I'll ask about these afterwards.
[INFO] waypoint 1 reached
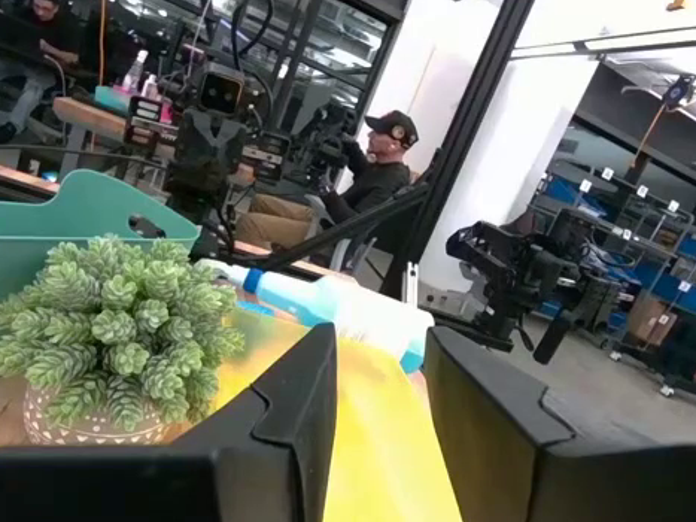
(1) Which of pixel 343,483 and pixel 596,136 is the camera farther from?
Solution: pixel 596,136
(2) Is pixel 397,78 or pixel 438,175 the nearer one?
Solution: pixel 438,175
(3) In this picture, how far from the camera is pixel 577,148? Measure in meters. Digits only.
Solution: 5.181
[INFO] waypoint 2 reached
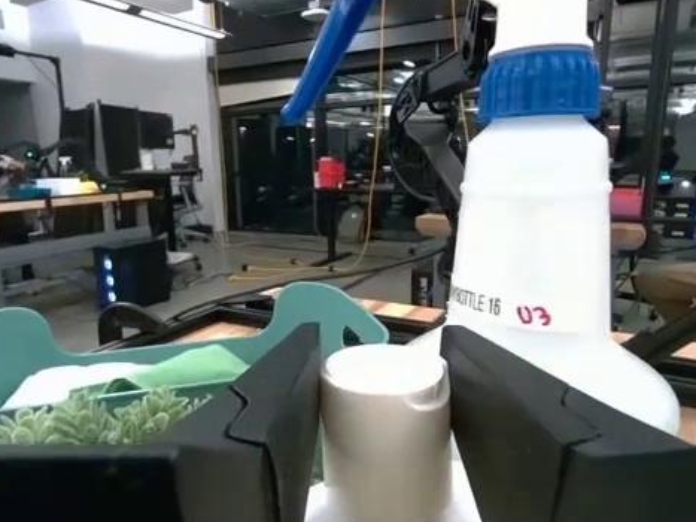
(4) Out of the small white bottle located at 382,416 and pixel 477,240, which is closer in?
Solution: small white bottle located at 382,416
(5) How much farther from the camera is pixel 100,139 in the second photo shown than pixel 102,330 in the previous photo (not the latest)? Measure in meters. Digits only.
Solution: 3.523
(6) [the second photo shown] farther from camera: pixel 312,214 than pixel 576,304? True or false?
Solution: true
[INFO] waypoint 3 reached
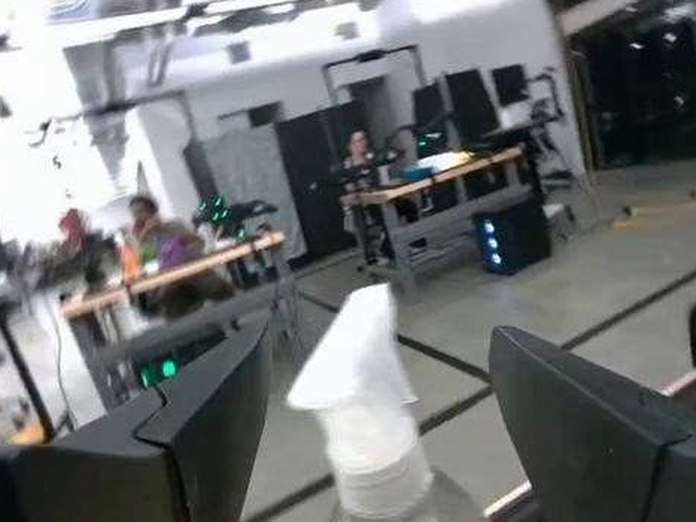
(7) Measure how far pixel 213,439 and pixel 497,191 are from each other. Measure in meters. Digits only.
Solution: 3.882
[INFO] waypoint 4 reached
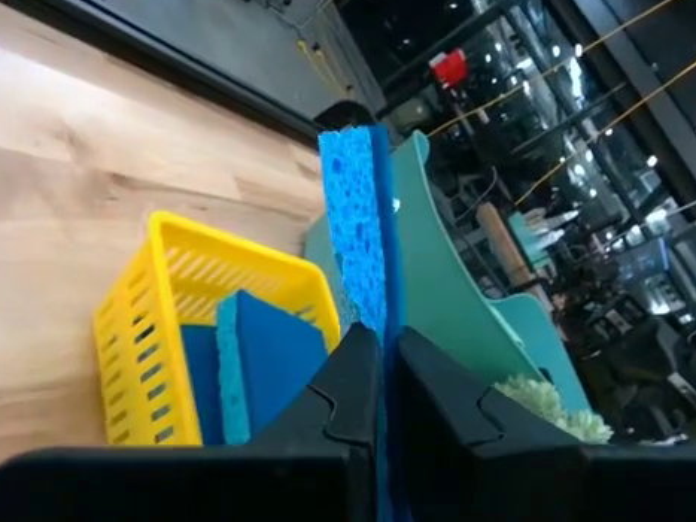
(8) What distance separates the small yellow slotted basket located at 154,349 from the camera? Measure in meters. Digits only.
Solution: 0.164
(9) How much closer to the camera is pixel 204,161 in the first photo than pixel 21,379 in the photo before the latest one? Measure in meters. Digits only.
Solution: 2.351
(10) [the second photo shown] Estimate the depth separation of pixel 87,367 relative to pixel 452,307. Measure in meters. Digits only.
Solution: 0.199
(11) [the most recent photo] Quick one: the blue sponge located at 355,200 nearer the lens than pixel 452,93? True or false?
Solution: true
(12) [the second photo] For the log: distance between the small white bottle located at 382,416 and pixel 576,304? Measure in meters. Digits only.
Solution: 0.073
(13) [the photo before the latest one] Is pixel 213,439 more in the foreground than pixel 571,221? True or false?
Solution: true
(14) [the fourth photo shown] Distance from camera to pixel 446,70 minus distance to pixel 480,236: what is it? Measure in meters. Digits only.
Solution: 2.201
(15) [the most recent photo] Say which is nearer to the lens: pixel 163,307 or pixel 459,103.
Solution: pixel 163,307
